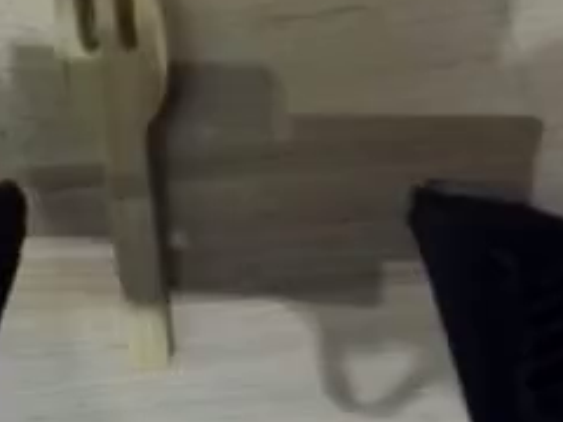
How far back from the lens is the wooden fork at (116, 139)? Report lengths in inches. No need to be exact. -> Roughly 8 in.
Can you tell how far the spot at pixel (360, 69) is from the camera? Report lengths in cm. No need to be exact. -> Roughly 19 cm.
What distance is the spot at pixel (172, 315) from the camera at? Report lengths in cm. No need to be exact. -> Roughly 23 cm.
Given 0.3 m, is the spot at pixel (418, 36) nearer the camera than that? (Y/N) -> Y.
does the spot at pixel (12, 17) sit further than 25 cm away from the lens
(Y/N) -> N.
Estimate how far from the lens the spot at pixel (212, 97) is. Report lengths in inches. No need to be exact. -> Roughly 8 in.
